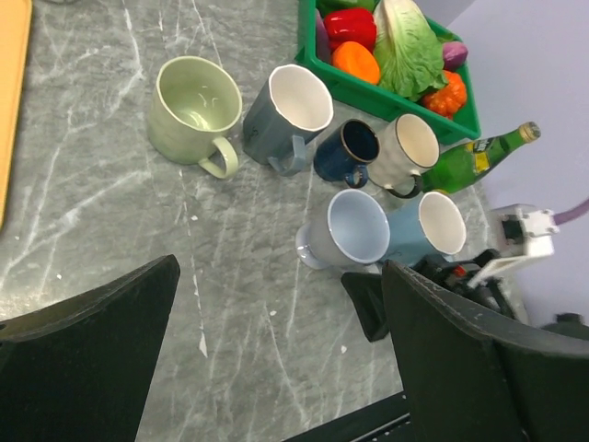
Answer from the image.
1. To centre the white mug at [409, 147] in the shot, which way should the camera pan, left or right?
right
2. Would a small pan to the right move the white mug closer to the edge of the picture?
no
